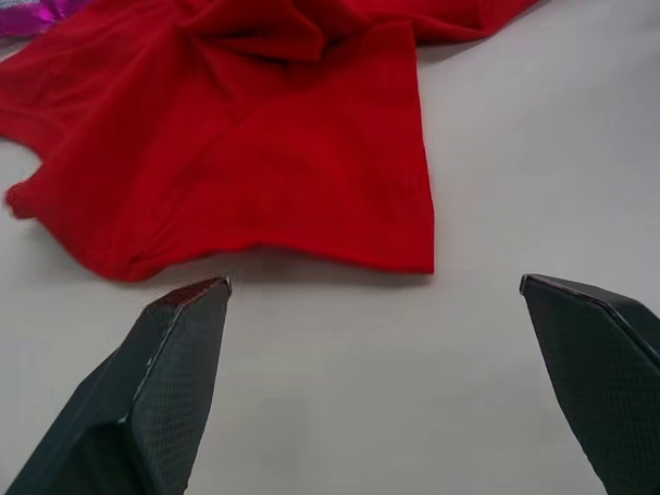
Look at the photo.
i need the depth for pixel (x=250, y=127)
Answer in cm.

19.8 centimeters

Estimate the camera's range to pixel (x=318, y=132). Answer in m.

0.201 meters

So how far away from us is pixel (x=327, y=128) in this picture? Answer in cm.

20.5 centimeters

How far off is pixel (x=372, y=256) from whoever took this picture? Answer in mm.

159 millimeters

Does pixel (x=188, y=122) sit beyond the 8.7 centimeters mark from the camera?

Yes

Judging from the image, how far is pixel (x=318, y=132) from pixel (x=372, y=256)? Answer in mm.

74 millimeters

